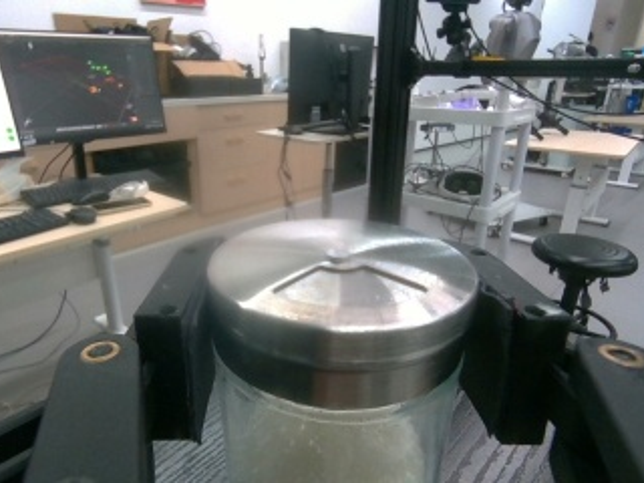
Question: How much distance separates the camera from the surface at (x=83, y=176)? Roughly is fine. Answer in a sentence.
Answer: From where the picture was taken, the surface at (x=83, y=176) is about 144cm away.

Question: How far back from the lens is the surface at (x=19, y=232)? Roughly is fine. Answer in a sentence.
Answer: From the lens, the surface at (x=19, y=232) is about 98cm away.

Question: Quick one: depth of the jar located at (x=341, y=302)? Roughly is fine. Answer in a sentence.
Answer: The jar located at (x=341, y=302) has a depth from the camera of 7cm.

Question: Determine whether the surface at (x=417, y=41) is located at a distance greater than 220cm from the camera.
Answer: no

